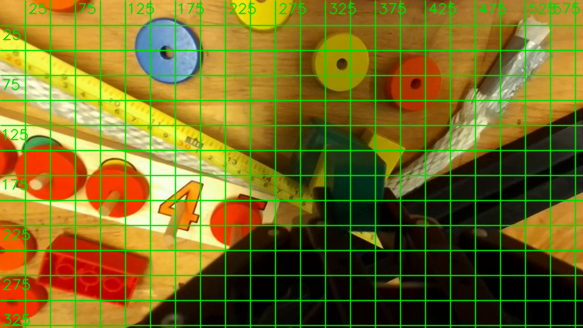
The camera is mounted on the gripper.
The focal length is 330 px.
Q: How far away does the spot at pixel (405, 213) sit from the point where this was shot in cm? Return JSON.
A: {"value_cm": 13.9}
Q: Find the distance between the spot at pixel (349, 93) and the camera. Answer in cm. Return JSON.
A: {"value_cm": 23.1}
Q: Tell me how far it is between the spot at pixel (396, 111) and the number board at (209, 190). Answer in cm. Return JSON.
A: {"value_cm": 14.5}
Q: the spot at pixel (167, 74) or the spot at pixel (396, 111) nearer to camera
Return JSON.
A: {"value": "spot at pixel (167, 74)"}
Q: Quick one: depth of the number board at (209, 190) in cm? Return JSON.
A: {"value_cm": 23.4}
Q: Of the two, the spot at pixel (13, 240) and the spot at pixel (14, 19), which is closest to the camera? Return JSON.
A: {"value": "spot at pixel (14, 19)"}
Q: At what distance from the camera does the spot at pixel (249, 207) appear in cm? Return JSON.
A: {"value_cm": 23.6}
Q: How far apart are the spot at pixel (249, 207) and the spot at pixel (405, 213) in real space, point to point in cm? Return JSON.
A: {"value_cm": 12.5}
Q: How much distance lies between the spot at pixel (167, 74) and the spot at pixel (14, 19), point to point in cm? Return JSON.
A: {"value_cm": 8.9}
